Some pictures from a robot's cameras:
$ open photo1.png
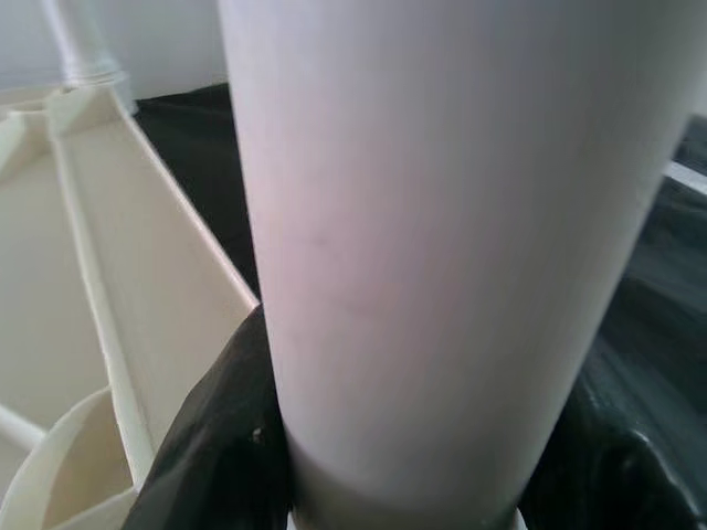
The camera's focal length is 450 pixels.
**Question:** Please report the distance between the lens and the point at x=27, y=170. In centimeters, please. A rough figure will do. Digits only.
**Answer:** 27

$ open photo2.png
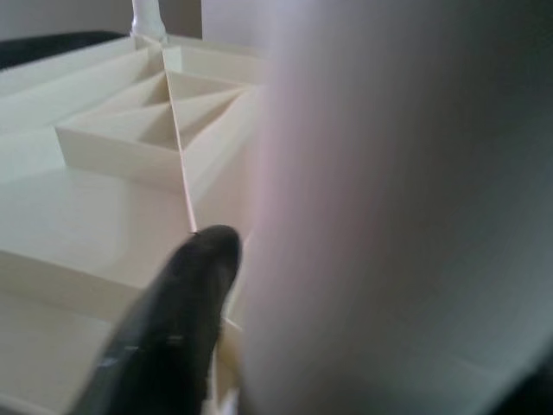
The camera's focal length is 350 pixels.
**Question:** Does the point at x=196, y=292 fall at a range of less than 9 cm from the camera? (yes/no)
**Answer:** Yes

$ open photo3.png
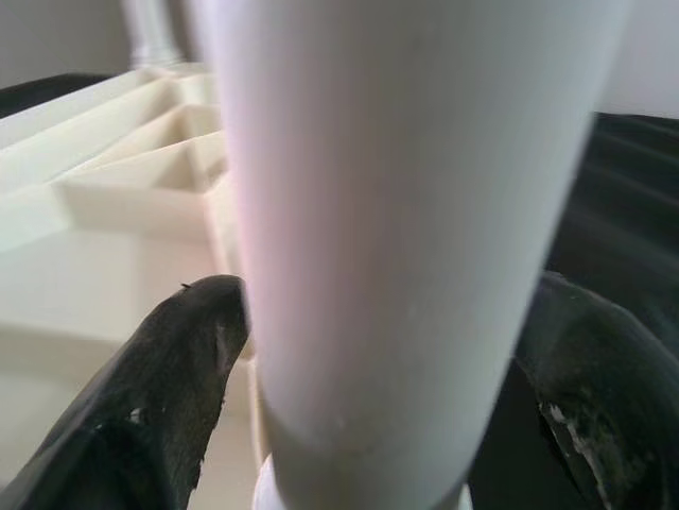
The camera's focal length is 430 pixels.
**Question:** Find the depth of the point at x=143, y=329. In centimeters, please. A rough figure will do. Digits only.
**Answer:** 7

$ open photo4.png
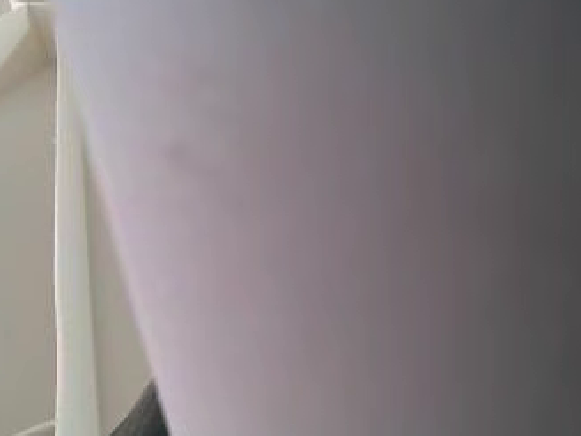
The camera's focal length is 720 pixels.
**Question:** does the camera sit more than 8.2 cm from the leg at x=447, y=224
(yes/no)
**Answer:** No

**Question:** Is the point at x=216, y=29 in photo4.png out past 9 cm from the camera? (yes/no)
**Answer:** No

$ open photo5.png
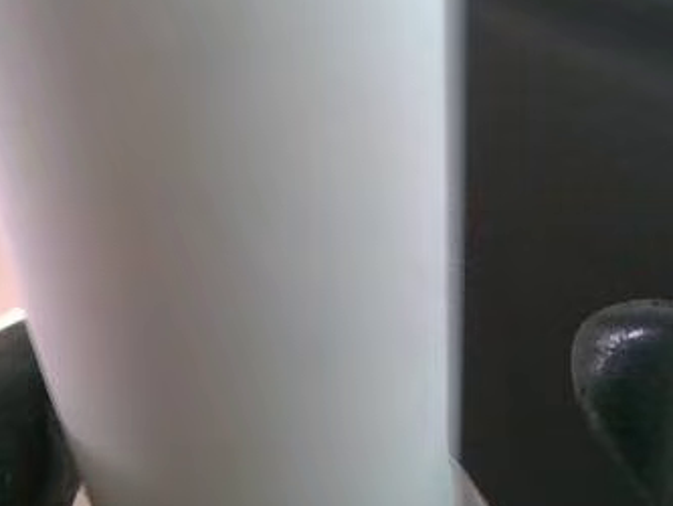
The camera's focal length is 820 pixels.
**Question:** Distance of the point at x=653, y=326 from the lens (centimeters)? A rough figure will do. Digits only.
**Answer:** 8

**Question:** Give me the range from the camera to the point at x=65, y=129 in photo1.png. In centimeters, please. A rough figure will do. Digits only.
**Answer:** 31

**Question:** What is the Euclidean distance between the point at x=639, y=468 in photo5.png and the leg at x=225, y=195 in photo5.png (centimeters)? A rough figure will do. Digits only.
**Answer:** 5

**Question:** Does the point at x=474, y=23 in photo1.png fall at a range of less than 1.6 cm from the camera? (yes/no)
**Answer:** No

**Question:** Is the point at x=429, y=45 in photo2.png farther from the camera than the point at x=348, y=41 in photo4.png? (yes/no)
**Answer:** Yes

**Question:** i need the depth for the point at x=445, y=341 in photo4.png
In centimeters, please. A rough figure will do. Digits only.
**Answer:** 5

